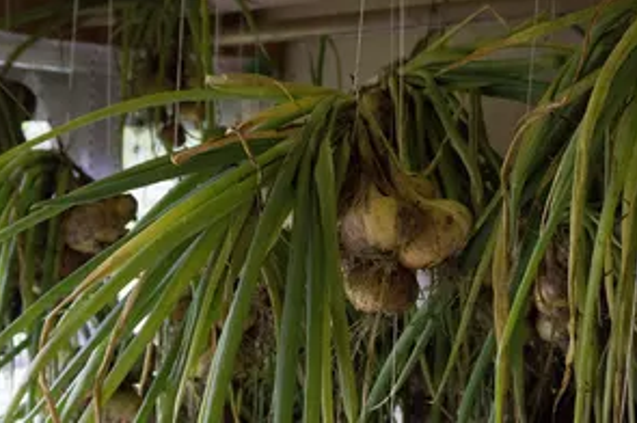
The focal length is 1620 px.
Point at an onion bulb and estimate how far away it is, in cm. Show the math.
Pixel: (381, 288)
Opposite edges: (344, 281), (417, 292)
Size in pixels = √((417 − 344)² + (292 − 281)²) = 74 px
Actual size ≈ 7.6 cm
Distance from the camera = focal length × actual size / size in pixels = 1620 × 7.6 / 74 = 166.4 cm
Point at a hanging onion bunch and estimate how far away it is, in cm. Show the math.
Pixel: (394, 210)
Opposite edges: (383, 89), (400, 311)
Size in pixels = √((400 − 383)² + (311 − 89)²) = 223 px
Actual size ≈ 22.1 cm
Distance from the camera = focal length × actual size / size in pixels = 1620 × 22.1 / 223 = 160.5 cm
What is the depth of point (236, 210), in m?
1.54
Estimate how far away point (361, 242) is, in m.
1.59
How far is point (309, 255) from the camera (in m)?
1.50
